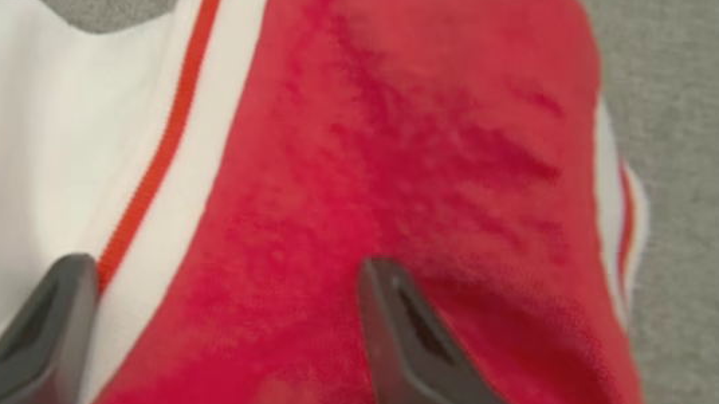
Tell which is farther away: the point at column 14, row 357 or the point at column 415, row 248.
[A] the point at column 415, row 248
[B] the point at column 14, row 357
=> [A]
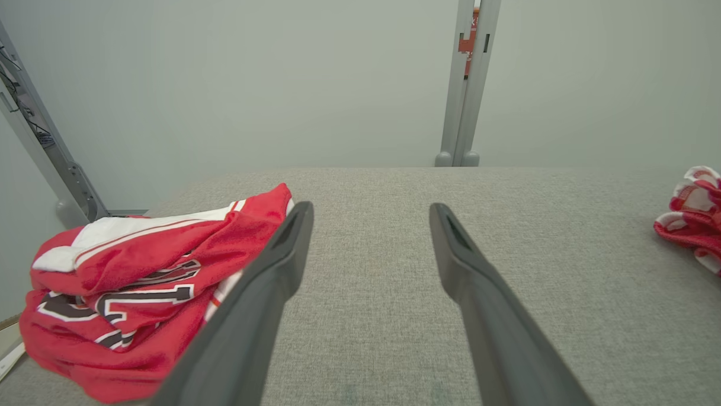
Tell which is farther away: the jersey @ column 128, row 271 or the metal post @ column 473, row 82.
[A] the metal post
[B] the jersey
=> [A]
